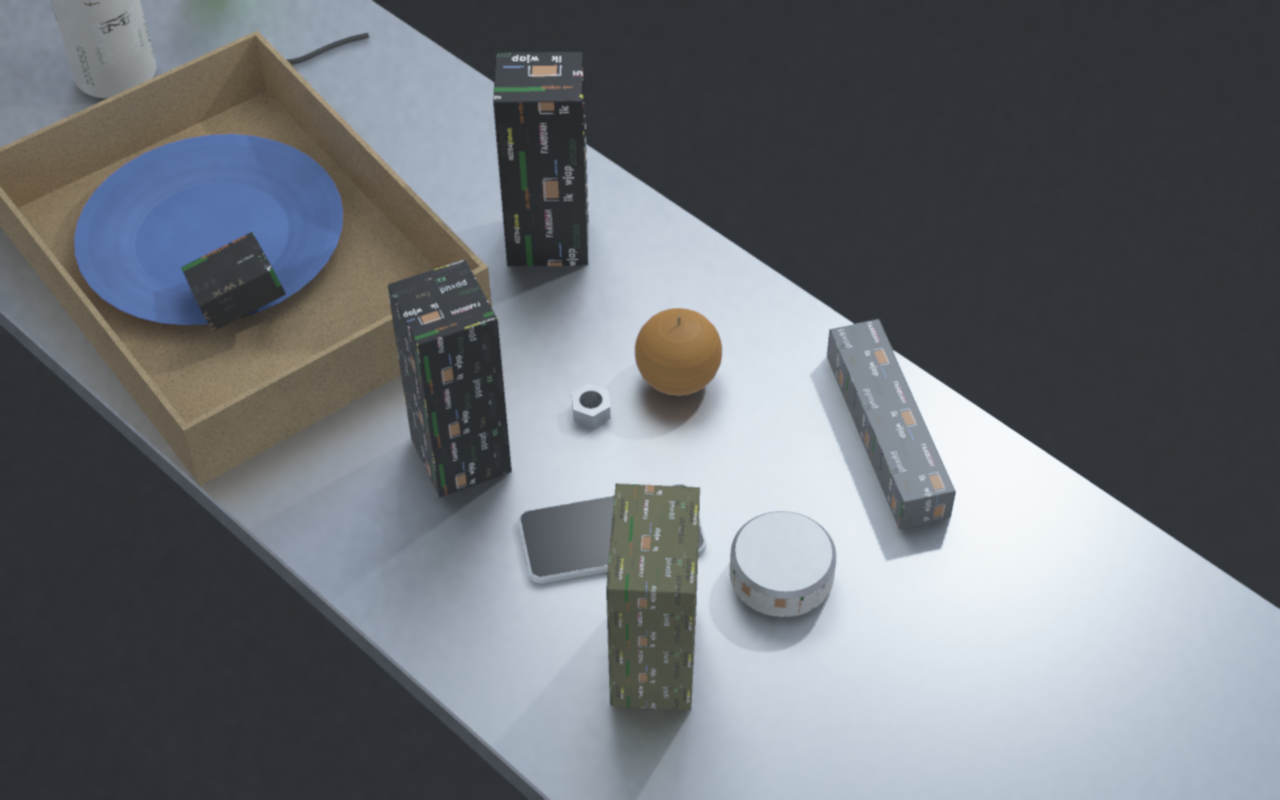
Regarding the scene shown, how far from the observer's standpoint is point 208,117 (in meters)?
1.92

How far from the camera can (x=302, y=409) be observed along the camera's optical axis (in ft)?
5.42

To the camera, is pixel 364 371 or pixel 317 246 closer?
pixel 364 371

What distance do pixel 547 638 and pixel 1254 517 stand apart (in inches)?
61.13

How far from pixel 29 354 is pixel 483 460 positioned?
1.58 metres

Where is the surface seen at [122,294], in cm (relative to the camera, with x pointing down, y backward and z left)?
(-9.5, -174.7, 46.8)

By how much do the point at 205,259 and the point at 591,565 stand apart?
0.47 metres

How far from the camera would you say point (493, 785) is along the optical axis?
2.50 metres

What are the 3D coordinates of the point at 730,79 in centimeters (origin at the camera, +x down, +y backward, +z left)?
(-55.7, -336.2, -15.7)

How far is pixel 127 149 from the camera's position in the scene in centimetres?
187.7

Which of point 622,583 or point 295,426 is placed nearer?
point 622,583

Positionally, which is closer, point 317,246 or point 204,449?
point 204,449

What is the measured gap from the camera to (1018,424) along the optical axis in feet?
9.42

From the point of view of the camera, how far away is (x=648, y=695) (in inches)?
58.20

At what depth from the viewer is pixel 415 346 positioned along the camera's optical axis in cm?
148.1

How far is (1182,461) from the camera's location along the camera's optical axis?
2.83 meters

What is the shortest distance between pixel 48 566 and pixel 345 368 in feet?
4.07

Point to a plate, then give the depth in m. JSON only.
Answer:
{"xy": [203, 216], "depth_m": 1.825}
